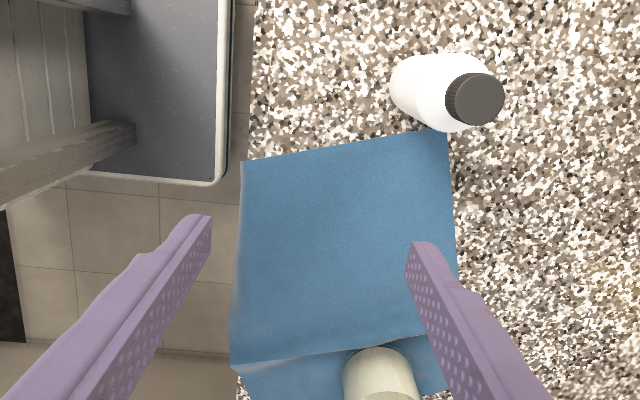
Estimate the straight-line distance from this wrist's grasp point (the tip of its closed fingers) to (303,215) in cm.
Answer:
26.2

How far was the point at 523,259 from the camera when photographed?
449mm

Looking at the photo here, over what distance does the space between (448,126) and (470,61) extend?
0.143ft

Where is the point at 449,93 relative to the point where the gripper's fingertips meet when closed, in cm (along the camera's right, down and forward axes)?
(8.3, -8.4, 7.9)

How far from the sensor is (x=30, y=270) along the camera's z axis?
1401 mm

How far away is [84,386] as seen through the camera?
0.076 m

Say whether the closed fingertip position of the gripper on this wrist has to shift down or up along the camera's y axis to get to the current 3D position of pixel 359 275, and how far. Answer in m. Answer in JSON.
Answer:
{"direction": "down", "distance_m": 0.065}

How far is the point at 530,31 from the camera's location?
14.67 inches

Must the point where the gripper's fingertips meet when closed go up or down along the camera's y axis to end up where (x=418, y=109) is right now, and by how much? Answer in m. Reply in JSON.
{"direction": "up", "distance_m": 0.083}

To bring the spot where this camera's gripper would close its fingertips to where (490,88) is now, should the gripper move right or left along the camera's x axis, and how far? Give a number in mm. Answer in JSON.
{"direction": "right", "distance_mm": 103}

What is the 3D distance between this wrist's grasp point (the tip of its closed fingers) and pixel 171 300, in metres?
0.063

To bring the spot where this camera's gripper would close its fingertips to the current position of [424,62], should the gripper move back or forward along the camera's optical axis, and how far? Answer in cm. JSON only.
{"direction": "forward", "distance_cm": 12.6}

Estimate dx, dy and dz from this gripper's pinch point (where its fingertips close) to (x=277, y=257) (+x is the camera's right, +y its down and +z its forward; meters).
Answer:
(-0.043, 0.044, 0.277)

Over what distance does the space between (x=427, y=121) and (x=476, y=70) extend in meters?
0.045

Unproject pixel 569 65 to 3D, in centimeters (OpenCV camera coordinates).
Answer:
(23.6, -12.7, 38.2)

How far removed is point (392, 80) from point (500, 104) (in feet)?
0.483

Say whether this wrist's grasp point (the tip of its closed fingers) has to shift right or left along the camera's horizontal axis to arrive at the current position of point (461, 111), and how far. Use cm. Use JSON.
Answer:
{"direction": "right", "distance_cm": 8.7}

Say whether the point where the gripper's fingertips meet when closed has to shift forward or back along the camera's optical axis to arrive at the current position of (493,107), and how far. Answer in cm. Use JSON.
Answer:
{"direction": "forward", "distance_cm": 7.0}

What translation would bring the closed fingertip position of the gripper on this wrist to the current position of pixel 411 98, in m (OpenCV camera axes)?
(0.070, -0.093, 0.126)

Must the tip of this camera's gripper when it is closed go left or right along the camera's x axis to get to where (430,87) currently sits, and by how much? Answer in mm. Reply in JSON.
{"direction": "right", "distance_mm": 77}
